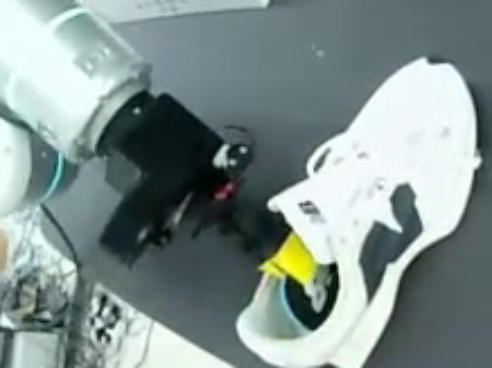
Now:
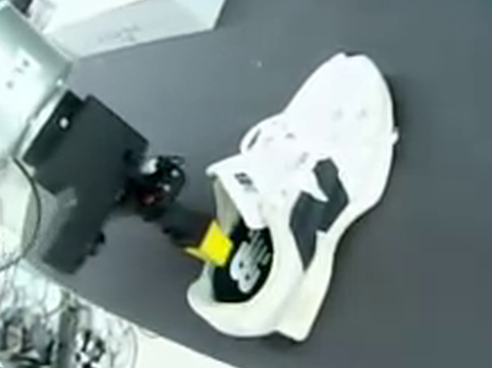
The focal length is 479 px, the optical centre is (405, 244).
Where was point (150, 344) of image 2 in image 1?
hidden
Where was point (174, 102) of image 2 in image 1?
[220, 86]
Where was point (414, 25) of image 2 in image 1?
out of view
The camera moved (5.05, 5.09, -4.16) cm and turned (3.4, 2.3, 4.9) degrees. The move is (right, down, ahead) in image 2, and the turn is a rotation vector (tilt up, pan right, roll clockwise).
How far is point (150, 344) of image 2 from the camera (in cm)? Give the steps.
Match in image 1: hidden, so can't triangulate
Estimated depth ≈ 149.4 cm
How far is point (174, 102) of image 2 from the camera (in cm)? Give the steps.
Match in image 1: (220, 86)
Lens distortion: too large to triangulate
Estimated depth ≈ 58.2 cm
